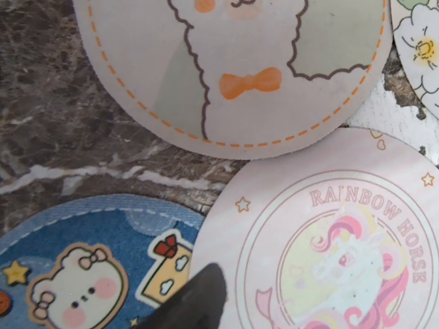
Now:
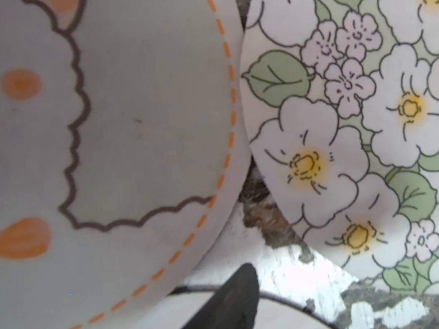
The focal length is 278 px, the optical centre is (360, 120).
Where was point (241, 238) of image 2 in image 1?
[382, 97]
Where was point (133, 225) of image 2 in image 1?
[325, 78]
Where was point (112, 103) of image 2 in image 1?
[319, 2]
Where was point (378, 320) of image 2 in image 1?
out of view
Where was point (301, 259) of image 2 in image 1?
[418, 116]
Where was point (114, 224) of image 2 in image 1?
[315, 76]
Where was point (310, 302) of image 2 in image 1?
[422, 148]
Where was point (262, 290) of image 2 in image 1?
[393, 135]
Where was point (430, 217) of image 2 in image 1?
out of view
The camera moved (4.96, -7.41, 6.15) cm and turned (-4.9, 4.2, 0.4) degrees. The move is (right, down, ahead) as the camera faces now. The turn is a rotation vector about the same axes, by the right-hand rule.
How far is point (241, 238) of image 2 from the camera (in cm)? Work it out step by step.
Same point in image 1: (382, 97)
Lens distortion: small, but non-square pixels can throw off triangulation
Depth ≈ 11.2 cm
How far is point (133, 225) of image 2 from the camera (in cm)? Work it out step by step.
Same point in image 1: (325, 78)
Lens distortion: small, but non-square pixels can throw off triangulation
Depth ≈ 10.1 cm
